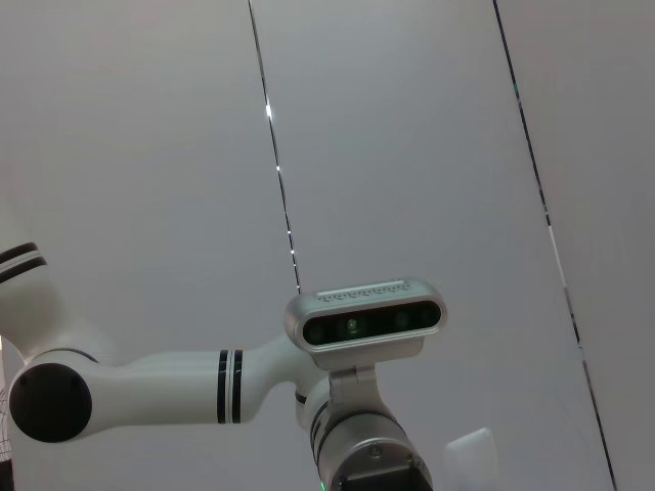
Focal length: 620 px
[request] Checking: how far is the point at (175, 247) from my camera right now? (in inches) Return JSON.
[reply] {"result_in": 34.3}
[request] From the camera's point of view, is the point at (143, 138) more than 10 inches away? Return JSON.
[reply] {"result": true}
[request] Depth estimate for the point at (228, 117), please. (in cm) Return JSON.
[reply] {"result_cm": 91.8}
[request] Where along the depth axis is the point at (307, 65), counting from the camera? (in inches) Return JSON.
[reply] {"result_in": 37.5}
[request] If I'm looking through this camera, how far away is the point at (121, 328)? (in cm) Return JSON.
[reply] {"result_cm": 83.9}
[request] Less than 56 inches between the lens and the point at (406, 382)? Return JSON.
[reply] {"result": true}
